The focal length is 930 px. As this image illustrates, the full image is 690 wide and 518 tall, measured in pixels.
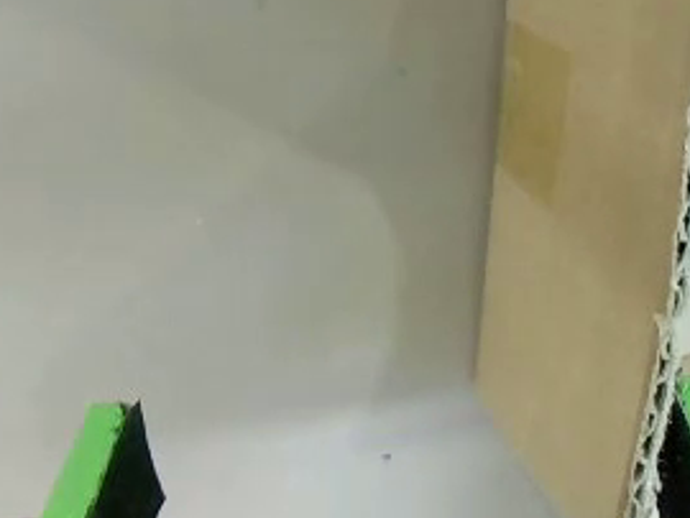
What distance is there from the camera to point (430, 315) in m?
0.327

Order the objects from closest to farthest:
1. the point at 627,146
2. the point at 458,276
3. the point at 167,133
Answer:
1. the point at 627,146
2. the point at 167,133
3. the point at 458,276

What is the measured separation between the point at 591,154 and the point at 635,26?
0.040 meters

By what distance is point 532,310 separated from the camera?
0.269 meters

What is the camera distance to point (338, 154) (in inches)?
11.37

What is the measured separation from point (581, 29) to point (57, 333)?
7.32 inches

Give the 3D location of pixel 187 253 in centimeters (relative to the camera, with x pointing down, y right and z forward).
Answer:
(-0.1, -4.9, 29.0)

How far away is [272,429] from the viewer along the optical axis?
0.331m

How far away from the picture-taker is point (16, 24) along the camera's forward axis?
0.798 feet

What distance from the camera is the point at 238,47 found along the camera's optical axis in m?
0.264

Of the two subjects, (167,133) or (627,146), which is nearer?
(627,146)

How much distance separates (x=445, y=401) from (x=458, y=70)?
128mm

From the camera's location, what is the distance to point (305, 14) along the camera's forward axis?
26.5cm

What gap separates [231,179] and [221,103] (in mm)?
25

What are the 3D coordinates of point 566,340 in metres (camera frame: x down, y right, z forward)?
(0.023, 0.060, 0.248)

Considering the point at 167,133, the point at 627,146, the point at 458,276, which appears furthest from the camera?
the point at 458,276

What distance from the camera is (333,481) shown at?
350 mm

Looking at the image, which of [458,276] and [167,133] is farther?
[458,276]

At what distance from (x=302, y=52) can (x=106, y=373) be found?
0.409 feet

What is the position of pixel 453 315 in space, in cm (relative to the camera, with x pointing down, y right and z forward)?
(2.0, 3.9, 32.9)

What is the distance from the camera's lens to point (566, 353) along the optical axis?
0.811 ft

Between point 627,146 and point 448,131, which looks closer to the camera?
point 627,146
